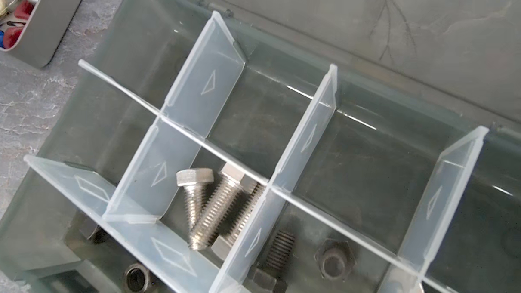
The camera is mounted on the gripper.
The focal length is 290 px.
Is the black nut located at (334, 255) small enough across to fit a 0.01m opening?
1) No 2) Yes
1
